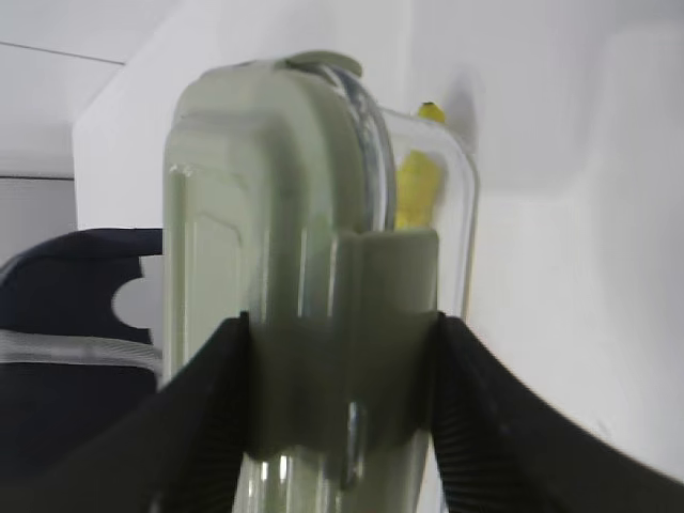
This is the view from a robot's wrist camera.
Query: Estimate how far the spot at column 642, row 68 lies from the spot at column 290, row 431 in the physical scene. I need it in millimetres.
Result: 224 mm
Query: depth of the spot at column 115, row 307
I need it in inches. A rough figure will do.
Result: 13 in
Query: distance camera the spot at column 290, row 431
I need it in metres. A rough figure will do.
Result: 0.10 m
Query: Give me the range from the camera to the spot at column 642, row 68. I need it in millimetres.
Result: 234 mm
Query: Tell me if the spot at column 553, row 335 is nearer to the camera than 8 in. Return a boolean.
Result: false
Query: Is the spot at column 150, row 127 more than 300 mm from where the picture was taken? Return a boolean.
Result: true
